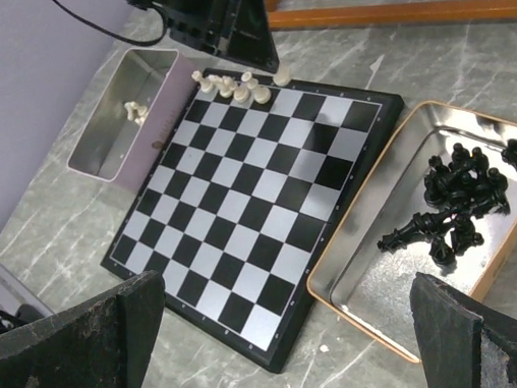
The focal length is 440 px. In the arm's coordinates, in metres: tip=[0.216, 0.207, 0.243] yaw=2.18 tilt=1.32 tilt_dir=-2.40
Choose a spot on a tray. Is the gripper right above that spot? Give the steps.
Tray: at (359, 281)
Where the gripper would land: (430, 364)
Gap right in the image ≈ -0.054 m
Gap up in the image ≈ 0.074 m
Image right, in the arm's axes = (cos(yaw), sin(yaw)) = (cos(2.18), sin(2.18)) = (-0.572, 0.820)
Image up, in the arm's axes = (-sin(yaw), cos(yaw)) = (-0.820, -0.572)
Move = gap right * image right + gap up * image up = -0.054 * (-0.572, 0.820) + 0.074 * (-0.820, -0.572) = (-0.030, -0.087) m
Target = tip + move = (0.216, 0.207) + (-0.030, -0.087) = (0.186, 0.120) m
Distance to move = sqrt((-0.030)^2 + (-0.087)^2) = 0.092 m
Lined up (within 0.02 m)? 0.092 >= 0.02, so no
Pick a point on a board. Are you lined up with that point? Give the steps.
Board: at (261, 169)
Where the gripper would land: (430, 364)
Gap right in the image ≈ -0.150 m
Gap up in the image ≈ 0.205 m
Image right, in the arm's axes = (cos(yaw), sin(yaw)) = (cos(2.18), sin(2.18)) = (-0.572, 0.820)
Image up, in the arm's axes = (-sin(yaw), cos(yaw)) = (-0.820, -0.572)
Move = gap right * image right + gap up * image up = -0.150 * (-0.572, 0.820) + 0.205 * (-0.820, -0.572) = (-0.082, -0.240) m
Target = tip + move = (0.216, 0.207) + (-0.082, -0.240) = (0.134, -0.033) m
Distance to move = sqrt((-0.082)^2 + (-0.240)^2) = 0.254 m
Lined up (within 0.02 m)? 0.254 >= 0.02, so no
